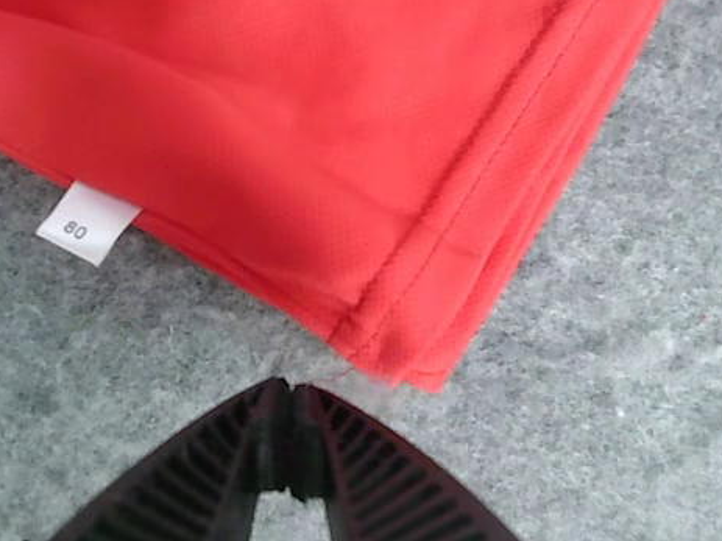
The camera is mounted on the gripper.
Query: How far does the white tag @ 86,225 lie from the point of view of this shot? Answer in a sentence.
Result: Measured from the camera, the white tag @ 86,225 is 16.4cm away.
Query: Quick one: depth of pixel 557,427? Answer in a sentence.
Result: From the look of it, pixel 557,427 is 17.4cm from the camera.
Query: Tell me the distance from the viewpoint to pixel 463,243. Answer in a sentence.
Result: The picture puts pixel 463,243 at a depth of 16.3cm.
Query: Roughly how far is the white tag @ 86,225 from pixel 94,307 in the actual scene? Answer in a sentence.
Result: The vector from the white tag @ 86,225 to pixel 94,307 has a length of 2.2cm.
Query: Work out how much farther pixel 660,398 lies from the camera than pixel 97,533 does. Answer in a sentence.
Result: The depth gap between pixel 97,533 and the farther pixel 660,398 is 8.7cm.
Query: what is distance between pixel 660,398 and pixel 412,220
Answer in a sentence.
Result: Taking depth into account, pixel 660,398 and pixel 412,220 are 7.5cm apart.
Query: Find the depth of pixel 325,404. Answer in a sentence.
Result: Seen from the camera, pixel 325,404 lies at a depth of 12.4cm.
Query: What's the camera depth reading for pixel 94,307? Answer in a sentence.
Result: Looking through the camera, pixel 94,307 is about 17.4cm away.
